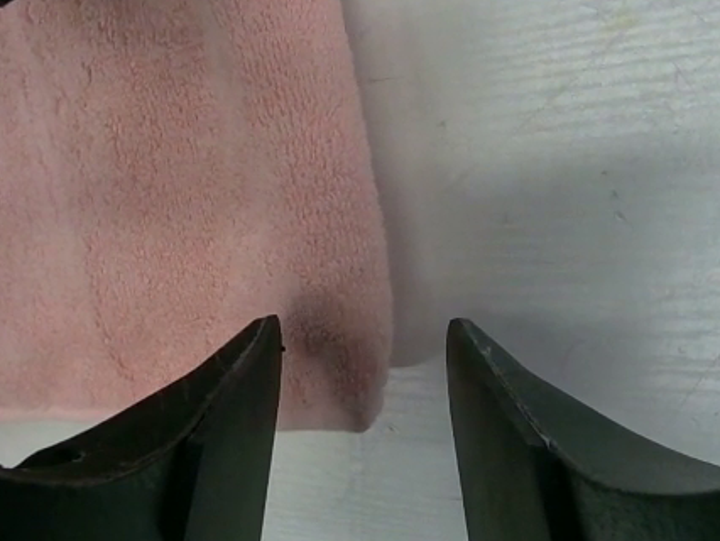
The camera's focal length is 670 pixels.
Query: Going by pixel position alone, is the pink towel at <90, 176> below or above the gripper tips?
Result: The pink towel at <90, 176> appears above the gripper tips in the image.
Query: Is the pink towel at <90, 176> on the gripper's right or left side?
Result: I'm going with left.
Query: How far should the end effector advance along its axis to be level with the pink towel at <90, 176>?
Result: The pink towel at <90, 176>: 0.059 metres.
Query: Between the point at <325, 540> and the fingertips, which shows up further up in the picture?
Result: In the picture, the fingertips appear further up.
